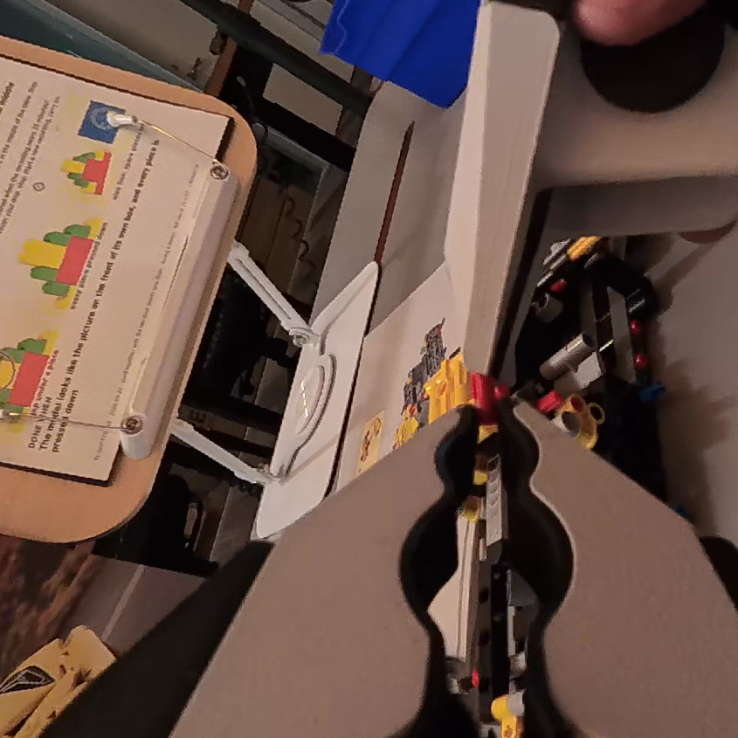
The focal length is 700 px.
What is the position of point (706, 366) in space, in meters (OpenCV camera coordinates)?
(0.114, 0.000, 0.221)

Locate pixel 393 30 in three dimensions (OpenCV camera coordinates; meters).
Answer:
(0.026, -0.228, 0.537)

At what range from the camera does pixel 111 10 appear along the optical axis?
15.055ft

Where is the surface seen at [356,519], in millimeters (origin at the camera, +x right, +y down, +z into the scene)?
(-1, 22, 98)

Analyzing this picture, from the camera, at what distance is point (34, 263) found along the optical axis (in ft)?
1.716

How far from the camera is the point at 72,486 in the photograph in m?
0.464

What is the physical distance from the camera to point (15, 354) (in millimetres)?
496

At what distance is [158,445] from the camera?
0.478m

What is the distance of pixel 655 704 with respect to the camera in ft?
0.209

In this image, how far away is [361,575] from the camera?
3.46 inches

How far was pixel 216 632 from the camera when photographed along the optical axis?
0.267 ft

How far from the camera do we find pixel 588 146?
13.4cm
